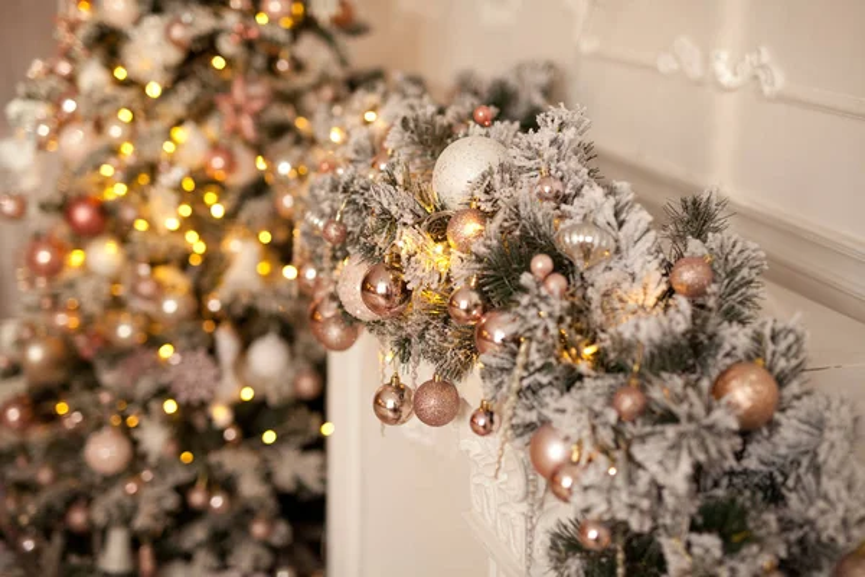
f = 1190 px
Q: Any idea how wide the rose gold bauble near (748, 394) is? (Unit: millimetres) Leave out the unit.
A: 67
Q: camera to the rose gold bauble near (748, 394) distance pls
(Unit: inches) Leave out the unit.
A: 46.8
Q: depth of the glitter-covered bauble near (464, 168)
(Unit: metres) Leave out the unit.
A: 1.472
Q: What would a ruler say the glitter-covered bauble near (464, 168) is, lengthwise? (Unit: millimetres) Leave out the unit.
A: 101
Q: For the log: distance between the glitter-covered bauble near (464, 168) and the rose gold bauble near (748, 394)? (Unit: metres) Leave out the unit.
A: 0.471
